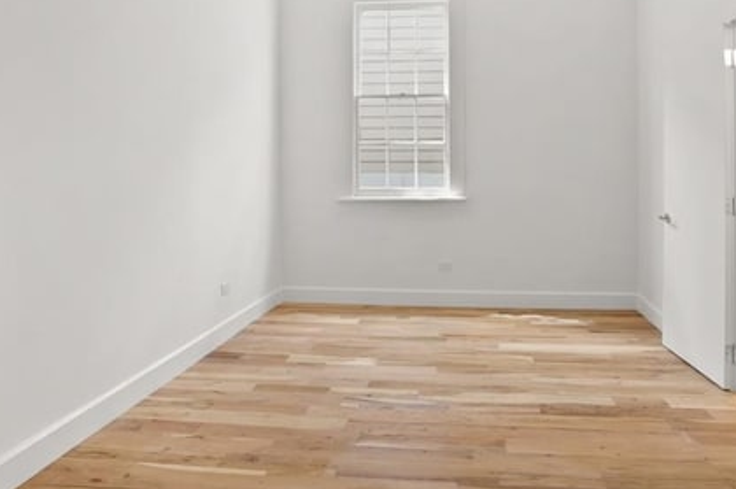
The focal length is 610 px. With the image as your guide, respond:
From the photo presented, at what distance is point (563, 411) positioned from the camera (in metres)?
3.01

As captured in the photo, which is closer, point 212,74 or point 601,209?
point 212,74

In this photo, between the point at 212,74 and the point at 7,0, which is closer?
the point at 7,0

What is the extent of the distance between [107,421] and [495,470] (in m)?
1.83

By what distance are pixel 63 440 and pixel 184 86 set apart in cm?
204

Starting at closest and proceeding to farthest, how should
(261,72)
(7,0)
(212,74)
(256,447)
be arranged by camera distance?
(7,0) < (256,447) < (212,74) < (261,72)

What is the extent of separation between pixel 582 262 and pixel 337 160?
7.62 feet

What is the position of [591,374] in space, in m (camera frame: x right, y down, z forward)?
(1.32, 0.76, 3.53)

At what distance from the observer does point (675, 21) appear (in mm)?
3779

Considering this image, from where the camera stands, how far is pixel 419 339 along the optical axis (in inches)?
172

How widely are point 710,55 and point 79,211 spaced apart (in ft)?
11.0

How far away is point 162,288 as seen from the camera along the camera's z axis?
140 inches

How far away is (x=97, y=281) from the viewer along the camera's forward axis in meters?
2.96

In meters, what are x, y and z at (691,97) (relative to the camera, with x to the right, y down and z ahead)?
(1.97, -0.90, 3.47)

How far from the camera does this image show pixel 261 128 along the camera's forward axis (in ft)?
16.5

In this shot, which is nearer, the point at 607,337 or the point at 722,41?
the point at 722,41

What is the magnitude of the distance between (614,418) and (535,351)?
3.67 feet

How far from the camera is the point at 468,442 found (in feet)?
8.88

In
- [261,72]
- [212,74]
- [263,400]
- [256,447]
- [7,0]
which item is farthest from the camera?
[261,72]

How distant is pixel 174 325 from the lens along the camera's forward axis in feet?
12.2

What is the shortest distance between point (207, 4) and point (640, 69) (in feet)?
11.2

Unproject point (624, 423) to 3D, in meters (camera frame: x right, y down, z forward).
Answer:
(1.21, 0.84, 2.84)

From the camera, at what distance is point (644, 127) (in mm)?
4734
